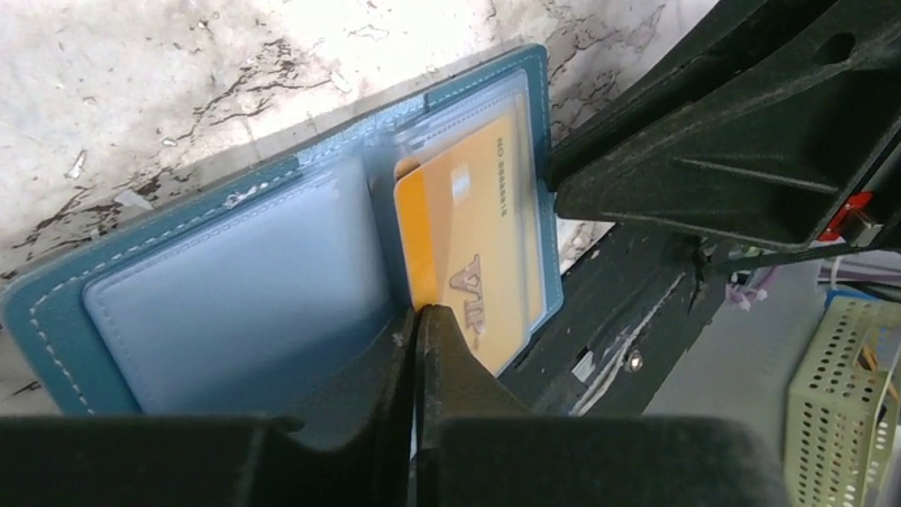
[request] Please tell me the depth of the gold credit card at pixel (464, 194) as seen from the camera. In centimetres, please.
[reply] 16.3 centimeters or so.
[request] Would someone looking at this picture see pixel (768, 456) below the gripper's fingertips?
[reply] Yes.
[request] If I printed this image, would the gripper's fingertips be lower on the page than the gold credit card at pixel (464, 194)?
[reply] Yes.
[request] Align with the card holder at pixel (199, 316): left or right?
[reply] left
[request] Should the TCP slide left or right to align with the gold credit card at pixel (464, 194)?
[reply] For the gold credit card at pixel (464, 194), it's right.
